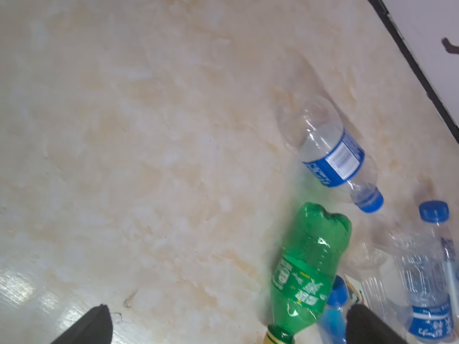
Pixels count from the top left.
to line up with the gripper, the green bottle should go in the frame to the left.
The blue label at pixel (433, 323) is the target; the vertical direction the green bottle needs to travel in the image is down.
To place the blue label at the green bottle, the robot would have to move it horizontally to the left in the image.
